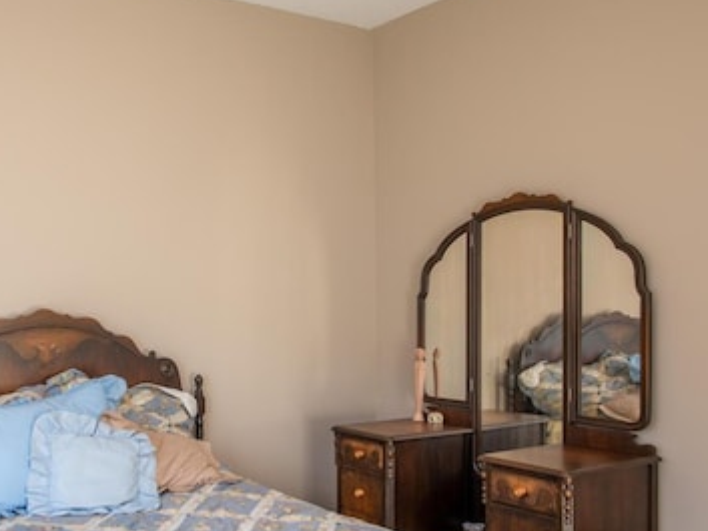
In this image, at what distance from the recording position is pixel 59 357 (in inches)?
131

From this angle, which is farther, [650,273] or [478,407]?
[478,407]

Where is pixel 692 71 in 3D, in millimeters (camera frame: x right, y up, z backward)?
(1163, 669, -3080)

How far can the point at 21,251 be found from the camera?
3.35m

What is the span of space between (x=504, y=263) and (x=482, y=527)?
1124 millimetres

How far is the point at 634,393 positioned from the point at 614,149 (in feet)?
3.01

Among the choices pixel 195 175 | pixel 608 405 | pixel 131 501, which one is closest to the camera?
pixel 131 501

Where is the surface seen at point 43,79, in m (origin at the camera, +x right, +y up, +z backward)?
(-1.29, 0.77, -3.45)

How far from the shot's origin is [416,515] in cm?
359

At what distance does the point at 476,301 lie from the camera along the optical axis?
3762 millimetres

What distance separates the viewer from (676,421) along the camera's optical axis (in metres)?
3.08

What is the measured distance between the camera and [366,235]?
445 cm

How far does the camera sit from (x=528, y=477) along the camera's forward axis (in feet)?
9.69

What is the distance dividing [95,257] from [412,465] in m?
1.62

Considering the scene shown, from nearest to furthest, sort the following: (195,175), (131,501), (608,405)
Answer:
(131,501), (608,405), (195,175)

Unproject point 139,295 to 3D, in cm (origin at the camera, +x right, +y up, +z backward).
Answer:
(-95, -13, -366)

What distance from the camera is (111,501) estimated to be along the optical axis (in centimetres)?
271

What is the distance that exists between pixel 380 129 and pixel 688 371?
2053 millimetres

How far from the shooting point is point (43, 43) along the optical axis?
3458 mm

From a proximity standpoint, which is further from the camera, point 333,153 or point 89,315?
point 333,153

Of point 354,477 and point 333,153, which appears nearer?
point 354,477

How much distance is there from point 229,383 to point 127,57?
1.55m

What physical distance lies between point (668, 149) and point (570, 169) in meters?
0.42
